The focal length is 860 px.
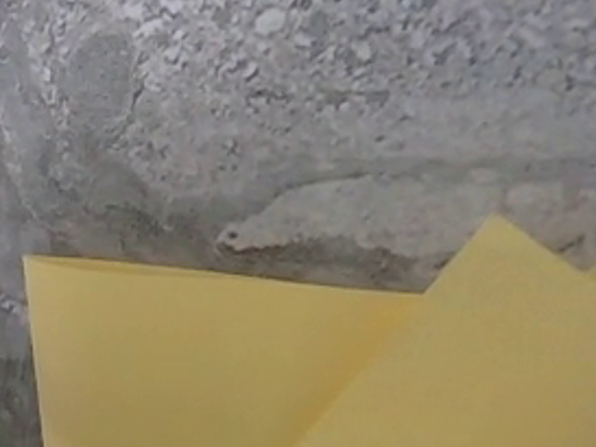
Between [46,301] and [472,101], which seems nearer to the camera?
[472,101]

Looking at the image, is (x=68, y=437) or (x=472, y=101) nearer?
(x=472, y=101)

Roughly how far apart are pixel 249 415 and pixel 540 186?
4.2 centimetres

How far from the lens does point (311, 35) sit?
89 millimetres

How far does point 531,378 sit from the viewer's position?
0.274 ft

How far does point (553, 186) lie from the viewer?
0.265ft

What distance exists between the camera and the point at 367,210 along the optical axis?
0.089m

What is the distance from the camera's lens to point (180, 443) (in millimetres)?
105

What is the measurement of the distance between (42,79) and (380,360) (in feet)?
0.178

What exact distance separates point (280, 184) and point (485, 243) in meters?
0.022

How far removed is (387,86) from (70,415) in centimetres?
6.1

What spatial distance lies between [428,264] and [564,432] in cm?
2.0

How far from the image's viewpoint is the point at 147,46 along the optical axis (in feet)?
0.321

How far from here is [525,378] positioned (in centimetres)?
8.4

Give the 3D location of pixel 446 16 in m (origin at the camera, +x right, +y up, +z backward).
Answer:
(0.013, 0.019, -0.083)

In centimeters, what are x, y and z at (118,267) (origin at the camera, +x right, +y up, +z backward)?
(-2.2, -0.5, -10.5)

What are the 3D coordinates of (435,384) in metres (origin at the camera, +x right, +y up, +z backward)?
(0.014, -0.016, -0.088)

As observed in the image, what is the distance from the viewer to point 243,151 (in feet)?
0.310

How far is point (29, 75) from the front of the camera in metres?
0.106
